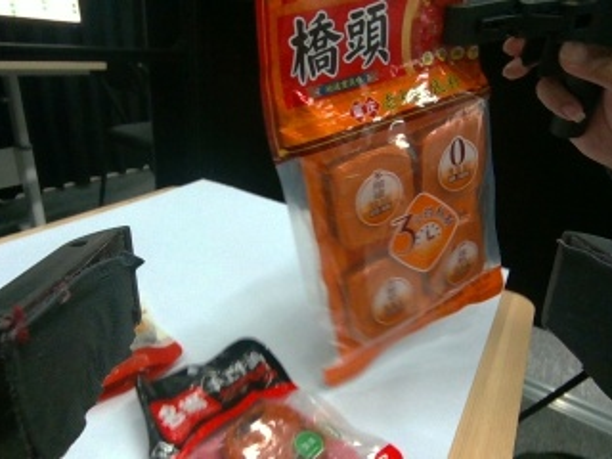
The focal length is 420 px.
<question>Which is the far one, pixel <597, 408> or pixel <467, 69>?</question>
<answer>Pixel <597, 408>.</answer>
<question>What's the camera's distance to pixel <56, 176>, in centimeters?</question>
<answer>About 226.6 cm.</answer>
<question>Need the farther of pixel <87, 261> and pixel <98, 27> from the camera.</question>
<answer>Pixel <98, 27>.</answer>
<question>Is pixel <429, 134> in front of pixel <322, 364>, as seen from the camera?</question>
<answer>Yes.</answer>
